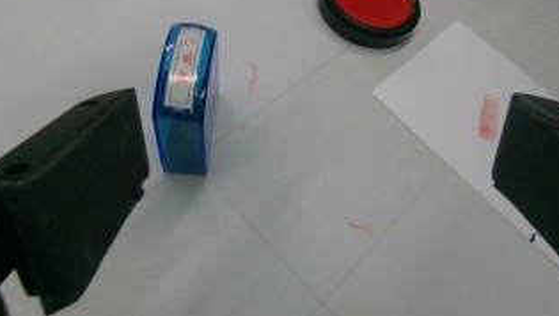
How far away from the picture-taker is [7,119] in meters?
0.187

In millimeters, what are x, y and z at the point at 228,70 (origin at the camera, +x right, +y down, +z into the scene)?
(-29, -50, 219)

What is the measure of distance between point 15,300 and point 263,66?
160 mm

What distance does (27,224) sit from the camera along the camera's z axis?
2.47 inches

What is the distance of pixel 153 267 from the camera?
171mm

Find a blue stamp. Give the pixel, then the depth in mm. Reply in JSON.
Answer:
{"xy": [185, 98], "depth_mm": 145}

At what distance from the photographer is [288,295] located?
0.174 m

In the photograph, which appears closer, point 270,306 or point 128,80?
point 270,306

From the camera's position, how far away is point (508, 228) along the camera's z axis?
0.207 m

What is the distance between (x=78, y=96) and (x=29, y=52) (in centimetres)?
3.8

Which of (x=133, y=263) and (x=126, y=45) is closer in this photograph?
(x=133, y=263)

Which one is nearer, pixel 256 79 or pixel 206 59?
pixel 206 59

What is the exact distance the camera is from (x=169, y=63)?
0.486 feet

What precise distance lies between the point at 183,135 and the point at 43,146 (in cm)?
8.6

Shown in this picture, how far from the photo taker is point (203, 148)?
166 millimetres

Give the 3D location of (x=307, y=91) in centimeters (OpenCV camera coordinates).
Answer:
(1.7, -3.9, 22.2)

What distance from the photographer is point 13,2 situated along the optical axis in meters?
0.215

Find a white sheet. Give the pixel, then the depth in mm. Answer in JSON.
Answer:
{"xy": [451, 98], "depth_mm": 238}

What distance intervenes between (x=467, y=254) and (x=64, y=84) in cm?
22.5
